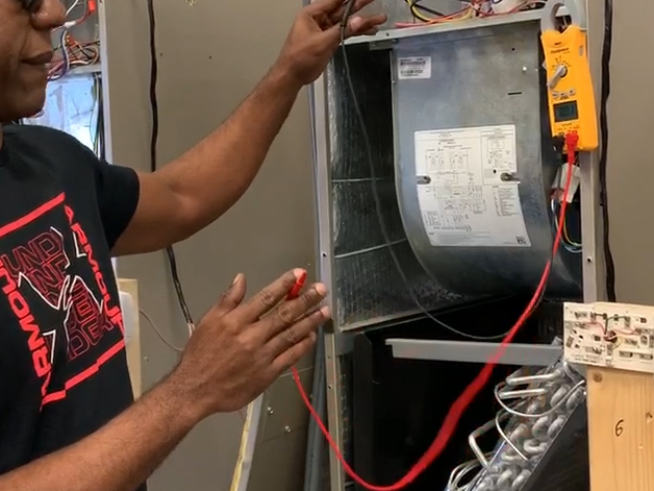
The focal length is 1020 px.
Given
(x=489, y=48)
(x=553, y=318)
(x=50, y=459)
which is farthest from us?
(x=553, y=318)

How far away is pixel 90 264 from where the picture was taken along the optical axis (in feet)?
3.93

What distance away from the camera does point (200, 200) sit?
4.69ft

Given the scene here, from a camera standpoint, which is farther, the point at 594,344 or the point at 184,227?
the point at 184,227

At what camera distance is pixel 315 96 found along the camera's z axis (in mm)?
1345

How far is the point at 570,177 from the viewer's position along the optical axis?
112 cm

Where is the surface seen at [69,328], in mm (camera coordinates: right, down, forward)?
(-287, 93, 1135)

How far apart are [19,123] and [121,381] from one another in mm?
526

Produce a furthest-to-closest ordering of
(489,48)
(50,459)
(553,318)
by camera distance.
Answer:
(553,318)
(489,48)
(50,459)

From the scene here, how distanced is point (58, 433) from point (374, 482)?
0.44 metres

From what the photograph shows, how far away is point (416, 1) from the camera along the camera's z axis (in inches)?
58.4

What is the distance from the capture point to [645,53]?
4.00 feet

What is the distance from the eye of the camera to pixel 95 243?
1240 millimetres

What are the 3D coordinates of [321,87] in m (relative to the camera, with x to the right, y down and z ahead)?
(-0.01, -0.21, 1.35)

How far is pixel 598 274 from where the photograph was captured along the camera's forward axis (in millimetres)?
1120

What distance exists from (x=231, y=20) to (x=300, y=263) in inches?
17.2

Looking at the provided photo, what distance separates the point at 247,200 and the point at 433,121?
1.67 feet

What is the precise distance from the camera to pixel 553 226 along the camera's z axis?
1198 mm

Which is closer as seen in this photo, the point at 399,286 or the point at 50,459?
the point at 50,459

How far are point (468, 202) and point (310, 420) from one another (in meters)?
0.55

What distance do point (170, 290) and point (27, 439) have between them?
0.54 meters

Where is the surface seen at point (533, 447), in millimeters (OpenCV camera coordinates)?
(230, 225, 1160)
